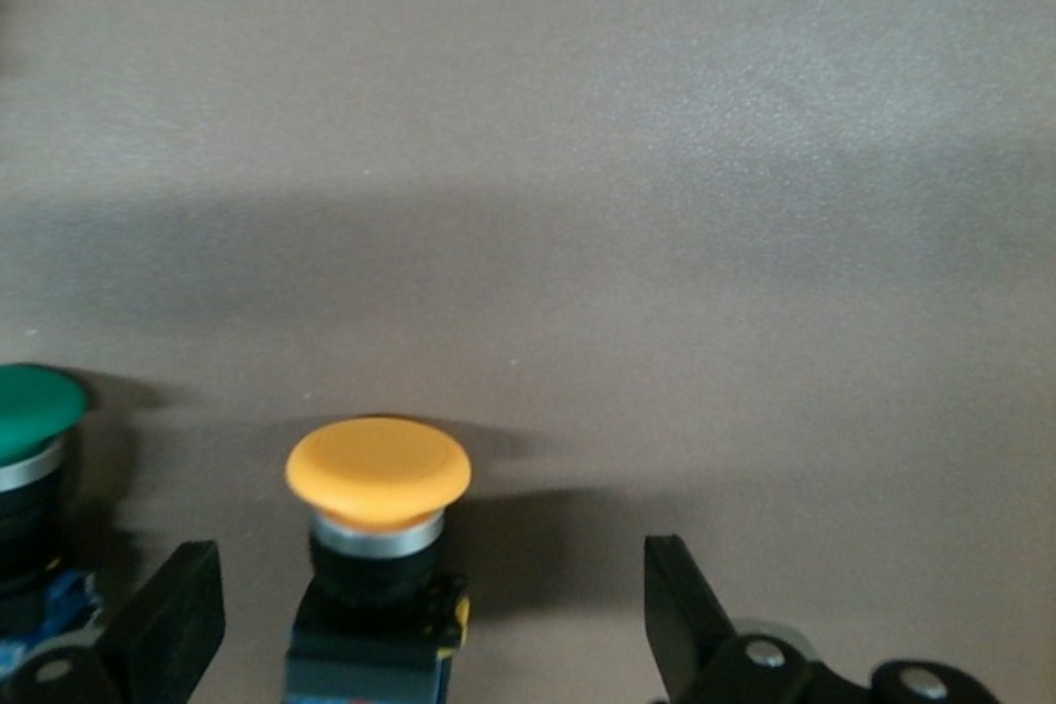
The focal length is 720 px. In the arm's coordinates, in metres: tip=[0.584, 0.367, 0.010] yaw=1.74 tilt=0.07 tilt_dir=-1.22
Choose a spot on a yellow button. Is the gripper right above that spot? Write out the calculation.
Yellow button: pixel (375, 473)
Going straight down, the gripper lands at: (433, 552)
Error right in the image: about -0.011 m
Error up in the image: about 0.022 m
Image right, in the arm's axes = (cos(yaw), sin(yaw)) = (cos(1.74), sin(1.74)) = (-0.168, 0.986)
Image up, in the arm's axes = (-sin(yaw), cos(yaw)) = (-0.986, -0.168)
Move = error right * image right + error up * image up = -0.011 * (-0.168, 0.986) + 0.022 * (-0.986, -0.168) = (-0.020, -0.015) m
Target = tip + move = (0.584, 0.367) + (-0.020, -0.015) = (0.564, 0.352) m
Distance to move = sqrt((-0.020)^2 + (-0.015)^2) = 0.025 m
Lined up (within 0.02 m)? 0.025 >= 0.02, so no
